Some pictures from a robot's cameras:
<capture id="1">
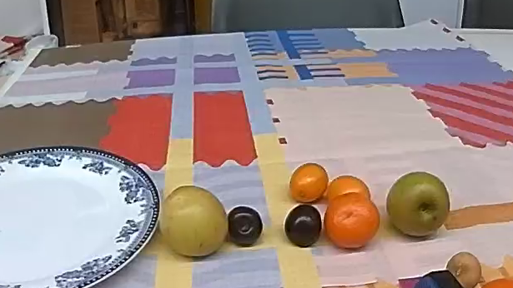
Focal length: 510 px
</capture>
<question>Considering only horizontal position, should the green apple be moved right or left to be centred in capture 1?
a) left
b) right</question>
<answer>a</answer>
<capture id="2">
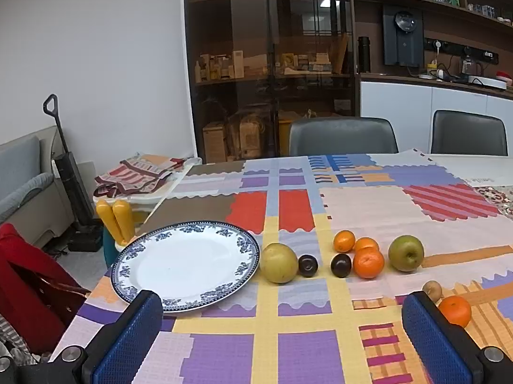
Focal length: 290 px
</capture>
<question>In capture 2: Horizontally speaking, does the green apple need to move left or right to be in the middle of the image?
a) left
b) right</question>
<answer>a</answer>
